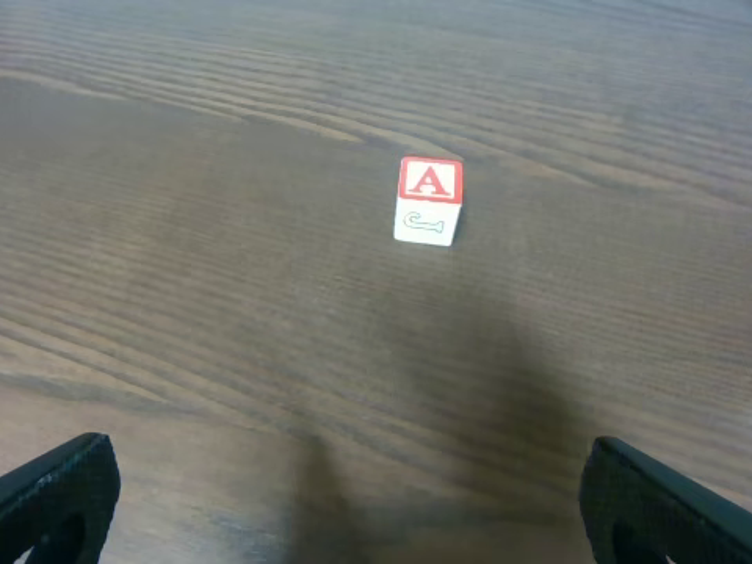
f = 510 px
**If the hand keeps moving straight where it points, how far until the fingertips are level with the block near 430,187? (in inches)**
6.5 inches ahead.

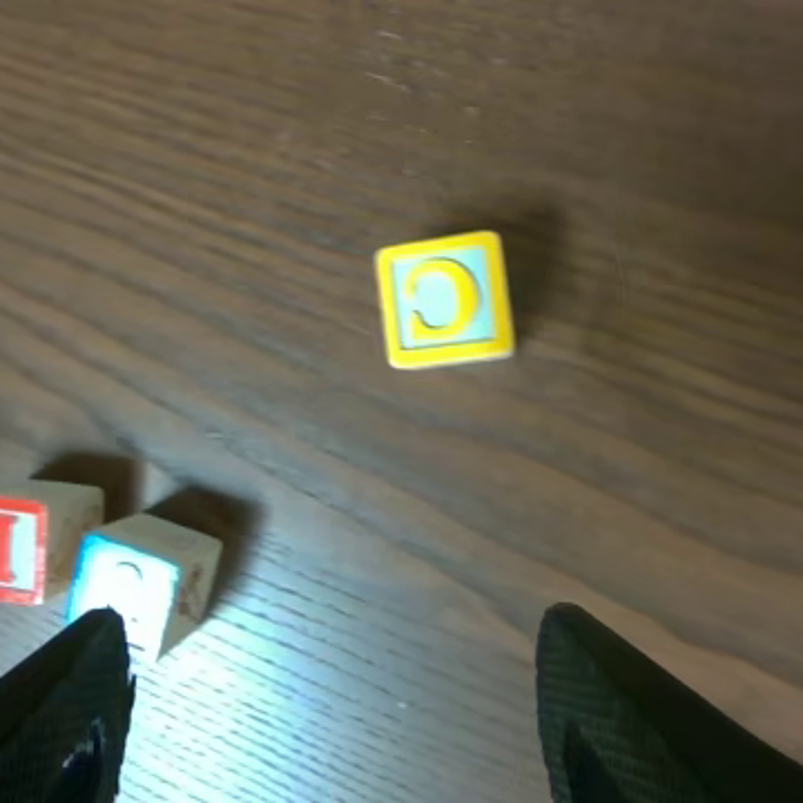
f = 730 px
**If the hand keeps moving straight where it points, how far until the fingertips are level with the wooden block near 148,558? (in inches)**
3.4 inches ahead.

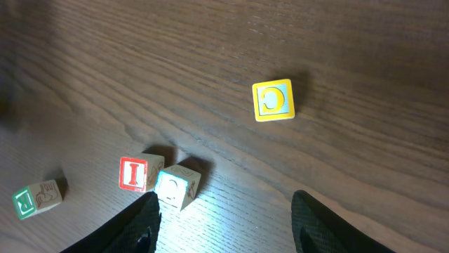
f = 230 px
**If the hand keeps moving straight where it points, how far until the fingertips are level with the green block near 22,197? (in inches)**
4.7 inches ahead.

